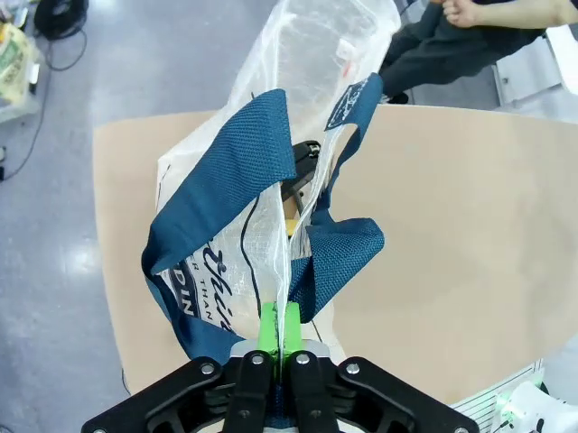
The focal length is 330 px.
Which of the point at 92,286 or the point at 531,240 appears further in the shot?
the point at 92,286

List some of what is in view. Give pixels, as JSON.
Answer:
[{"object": "navy strap handles", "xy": [227, 180]}]

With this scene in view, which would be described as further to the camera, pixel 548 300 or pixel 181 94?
pixel 181 94

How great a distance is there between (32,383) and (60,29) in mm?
1820

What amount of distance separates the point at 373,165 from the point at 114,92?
4.135ft

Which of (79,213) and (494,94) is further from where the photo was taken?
(494,94)

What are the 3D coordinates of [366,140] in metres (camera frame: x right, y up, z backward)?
(0.124, 0.130, -0.505)

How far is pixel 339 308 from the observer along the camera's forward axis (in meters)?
0.498

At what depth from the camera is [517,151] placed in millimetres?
561

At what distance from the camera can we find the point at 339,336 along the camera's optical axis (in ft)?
1.636

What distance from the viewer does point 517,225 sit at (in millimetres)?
561

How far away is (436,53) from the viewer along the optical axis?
86.4 cm

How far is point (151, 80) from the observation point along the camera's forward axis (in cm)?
126.0

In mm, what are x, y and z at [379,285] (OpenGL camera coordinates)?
(147, -104, -509)

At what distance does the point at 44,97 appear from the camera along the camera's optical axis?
3.841ft

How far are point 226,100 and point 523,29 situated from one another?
114.5cm

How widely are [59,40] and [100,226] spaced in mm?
1468

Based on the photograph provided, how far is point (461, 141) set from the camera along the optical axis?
0.535 meters
